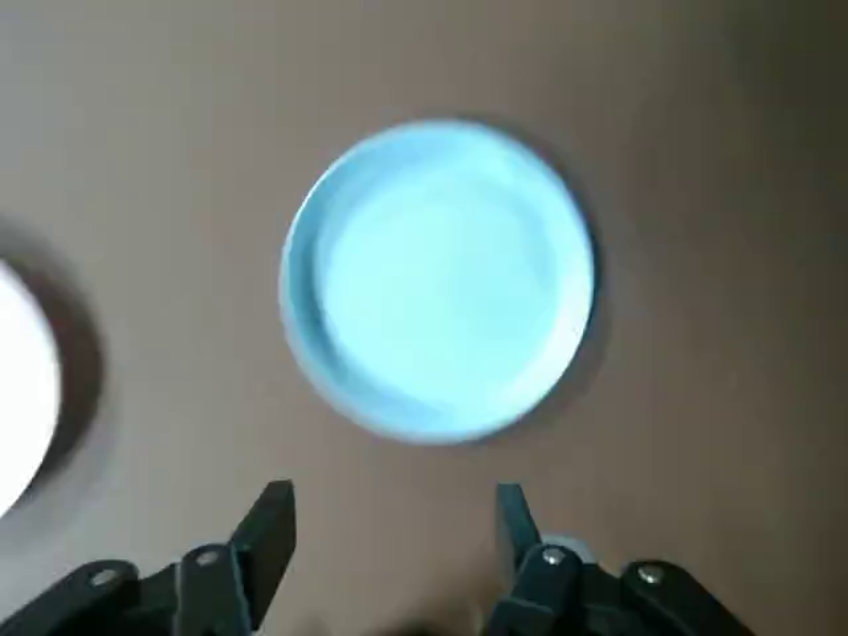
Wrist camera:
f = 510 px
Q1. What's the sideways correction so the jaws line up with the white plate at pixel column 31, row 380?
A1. Should be 21.5 cm to the left.

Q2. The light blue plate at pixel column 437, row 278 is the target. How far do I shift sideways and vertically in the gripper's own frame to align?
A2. Move the gripper 1.5 cm to the right and 6.1 cm up.

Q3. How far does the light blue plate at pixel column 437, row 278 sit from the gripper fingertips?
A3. Roughly 18.4 cm.

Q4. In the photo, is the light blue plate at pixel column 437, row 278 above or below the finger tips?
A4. The light blue plate at pixel column 437, row 278 appears above the finger tips in the photo.

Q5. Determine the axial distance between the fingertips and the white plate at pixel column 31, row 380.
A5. 13.2 cm.

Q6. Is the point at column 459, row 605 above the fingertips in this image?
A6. No.

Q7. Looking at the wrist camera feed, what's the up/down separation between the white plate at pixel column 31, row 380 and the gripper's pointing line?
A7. Move 0.5 cm up.

